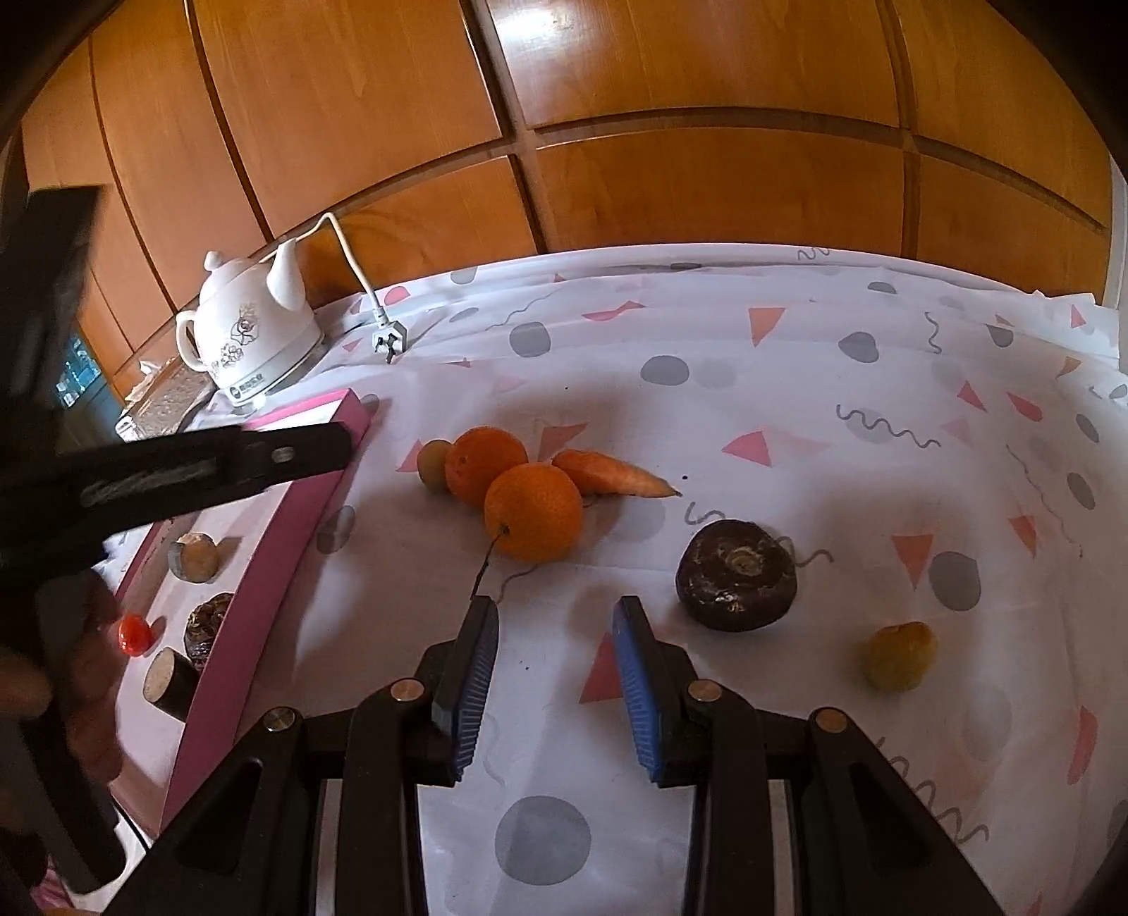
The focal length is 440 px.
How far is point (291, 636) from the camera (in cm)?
17.6
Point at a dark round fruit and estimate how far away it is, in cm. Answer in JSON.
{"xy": [734, 580], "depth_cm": 13.5}
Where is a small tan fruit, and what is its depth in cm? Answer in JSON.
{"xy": [432, 456], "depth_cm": 21.7}
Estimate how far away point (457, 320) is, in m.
0.390
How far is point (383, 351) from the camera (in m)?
0.376
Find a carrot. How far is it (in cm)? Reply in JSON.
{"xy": [593, 472], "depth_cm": 19.5}
